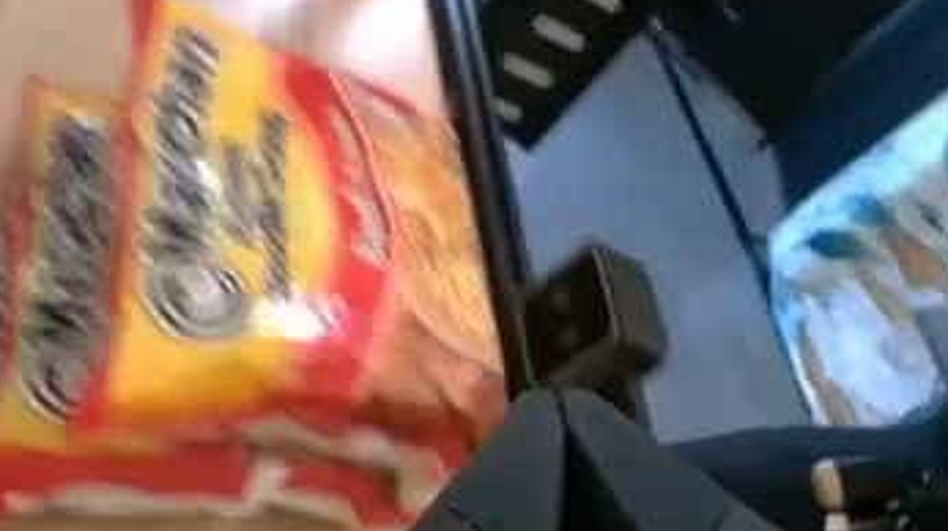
(1) Quick one: is the red Maruchan noodle packet at (305,332) leftward of the tool tip?
Solution: Yes
(2) Quick check: fingertips to the red Maruchan noodle packet at (305,332), along the approach axis, how far?
Solution: About 0.092m
